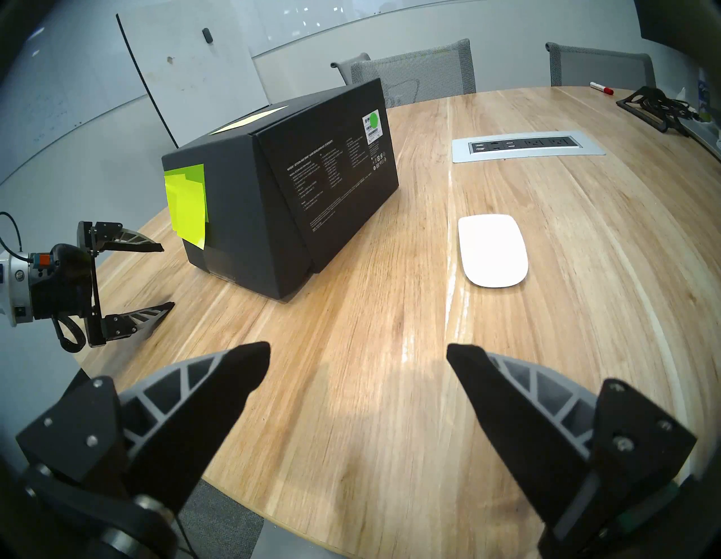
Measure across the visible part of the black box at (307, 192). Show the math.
Actual size ≈ 25.7 cm
Edge pixels: (207, 220), (396, 169)
Size in pixels = √((396 - 207)² + (220 - 169)²) = 196 px
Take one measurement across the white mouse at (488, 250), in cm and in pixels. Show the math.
Actual size ≈ 6.0 cm
Edge pixels: (461, 254), (525, 246)
Size in pixels = √((525 - 461)² + (254 - 246)²) = 64 px
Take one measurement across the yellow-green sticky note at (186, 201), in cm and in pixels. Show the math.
Actual size ≈ 9.0 cm
Edge pixels: (183, 167), (191, 243)
Size in pixels = √((191 - 183)² + (243 - 167)²) = 76 px
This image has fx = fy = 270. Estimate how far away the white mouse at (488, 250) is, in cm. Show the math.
Distance = focal length × actual size / size in pixels = 270 × 6.0 / 64 = 25.3 cm
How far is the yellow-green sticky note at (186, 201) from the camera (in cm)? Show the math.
Distance = focal length × actual size / size in pixels = 270 × 9.0 / 76 = 32.0 cm
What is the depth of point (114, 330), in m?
0.267
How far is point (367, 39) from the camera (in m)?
2.124
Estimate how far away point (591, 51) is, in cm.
68.8
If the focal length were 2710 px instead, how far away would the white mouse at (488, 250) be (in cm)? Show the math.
Distance = focal length × actual size / size in pixels = 2710 × 6.0 / 64 = 254.1 cm
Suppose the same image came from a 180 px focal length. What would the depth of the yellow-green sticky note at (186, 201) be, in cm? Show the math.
Distance = focal length × actual size / size in pixels = 180 × 9.0 / 76 = 21.3 cm
